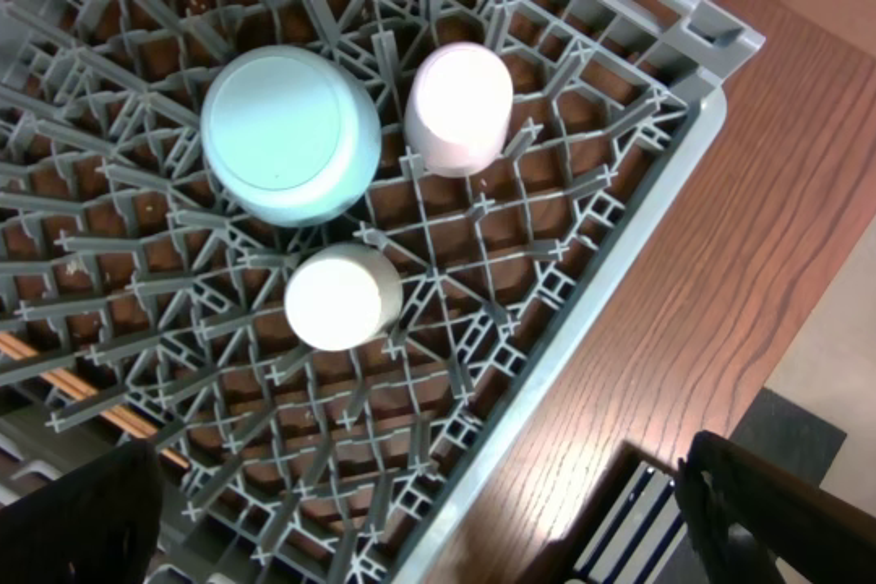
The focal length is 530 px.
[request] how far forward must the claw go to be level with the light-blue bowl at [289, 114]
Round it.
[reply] Roughly 0.26 meters
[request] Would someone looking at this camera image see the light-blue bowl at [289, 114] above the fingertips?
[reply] Yes
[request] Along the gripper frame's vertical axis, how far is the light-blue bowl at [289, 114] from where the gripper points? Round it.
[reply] Up 0.04 meters
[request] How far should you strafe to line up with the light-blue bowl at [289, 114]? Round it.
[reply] Left 0.08 meters
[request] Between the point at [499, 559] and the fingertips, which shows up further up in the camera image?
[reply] The fingertips
